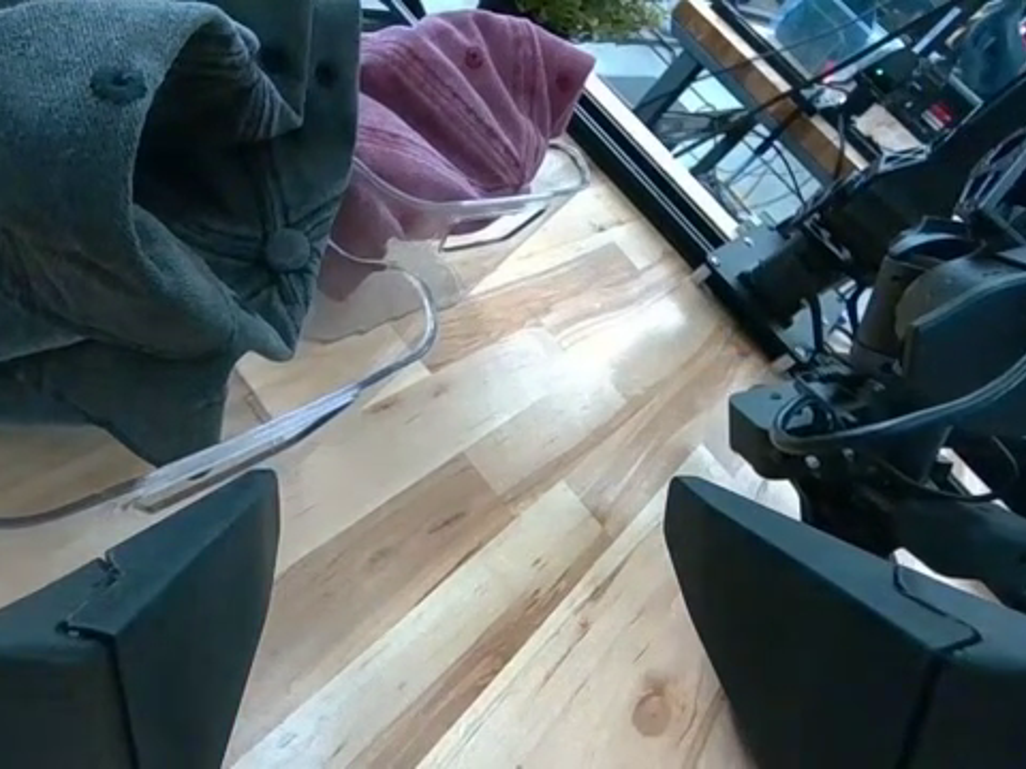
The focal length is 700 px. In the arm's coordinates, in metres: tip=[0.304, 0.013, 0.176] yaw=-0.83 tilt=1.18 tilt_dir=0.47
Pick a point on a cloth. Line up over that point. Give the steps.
Cloth: at (45, 178)
Spot straight below the gripper: (157, 765)
Error right in the picture ~ -0.082 m
Error up in the picture ~ 0.050 m
Picture right, in the arm's axes = (cos(yaw), sin(yaw)) = (cos(-0.83), sin(-0.83)) = (0.675, -0.738)
Picture up, in the arm's axes = (-sin(yaw), cos(yaw)) = (0.738, 0.675)
Move = error right * picture right + error up * picture up = -0.082 * (0.675, -0.738) + 0.050 * (0.738, 0.675) = (-0.018, 0.094) m
Target = tip + move = (0.304, 0.013) + (-0.018, 0.094) = (0.286, 0.107) m
Distance to move = sqrt((-0.018)**2 + 0.094**2) = 0.096 m
Lined up before moving (within 0.02 m)? 0.096 >= 0.02, so no
